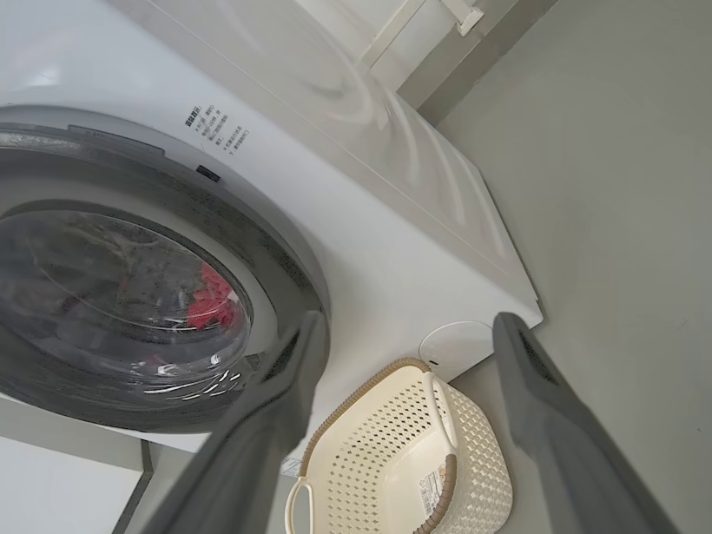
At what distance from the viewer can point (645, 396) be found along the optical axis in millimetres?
444

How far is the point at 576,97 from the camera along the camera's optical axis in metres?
0.796

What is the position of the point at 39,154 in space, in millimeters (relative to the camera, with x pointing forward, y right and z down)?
(370, -258, -91)

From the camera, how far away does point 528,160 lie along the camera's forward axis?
825 mm

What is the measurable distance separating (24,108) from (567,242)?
26.35 inches

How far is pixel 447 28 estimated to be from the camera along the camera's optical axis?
1294 millimetres

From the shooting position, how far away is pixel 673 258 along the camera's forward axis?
19.47 inches

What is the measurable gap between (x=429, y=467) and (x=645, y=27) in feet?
2.824

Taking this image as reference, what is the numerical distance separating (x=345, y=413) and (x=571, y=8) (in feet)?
3.373

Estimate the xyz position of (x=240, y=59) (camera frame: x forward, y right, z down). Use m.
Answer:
(0.427, -0.110, -0.197)

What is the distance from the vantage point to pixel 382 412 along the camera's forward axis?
2.171 feet

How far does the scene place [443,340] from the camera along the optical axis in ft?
1.945

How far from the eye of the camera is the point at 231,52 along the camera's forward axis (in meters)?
0.422

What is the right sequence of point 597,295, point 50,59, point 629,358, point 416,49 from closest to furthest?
point 50,59 → point 629,358 → point 597,295 → point 416,49

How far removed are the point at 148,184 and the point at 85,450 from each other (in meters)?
1.755

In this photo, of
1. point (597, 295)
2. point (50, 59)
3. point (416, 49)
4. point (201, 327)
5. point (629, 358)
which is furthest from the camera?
point (416, 49)

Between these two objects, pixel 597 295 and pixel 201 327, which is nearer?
pixel 597 295

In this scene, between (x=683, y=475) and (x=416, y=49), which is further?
(x=416, y=49)

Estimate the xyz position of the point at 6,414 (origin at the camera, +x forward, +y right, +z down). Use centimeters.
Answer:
(158.3, -126.3, 53.5)

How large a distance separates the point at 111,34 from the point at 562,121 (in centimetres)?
74.5

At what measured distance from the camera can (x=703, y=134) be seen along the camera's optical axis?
54.2 cm

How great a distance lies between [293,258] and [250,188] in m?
0.082

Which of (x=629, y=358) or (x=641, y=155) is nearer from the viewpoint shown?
(x=629, y=358)
